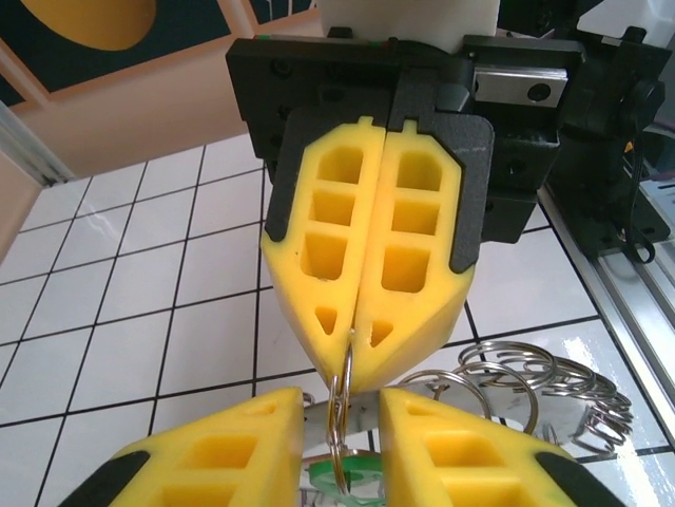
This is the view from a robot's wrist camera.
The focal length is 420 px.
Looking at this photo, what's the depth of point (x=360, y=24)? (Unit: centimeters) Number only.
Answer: 12.1
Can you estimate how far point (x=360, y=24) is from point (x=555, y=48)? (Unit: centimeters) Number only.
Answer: 5.5
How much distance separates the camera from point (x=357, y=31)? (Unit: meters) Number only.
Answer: 0.123
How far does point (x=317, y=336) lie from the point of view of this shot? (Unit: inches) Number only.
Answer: 3.7
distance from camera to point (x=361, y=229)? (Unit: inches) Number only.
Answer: 3.9
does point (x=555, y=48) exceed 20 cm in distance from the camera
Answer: No.
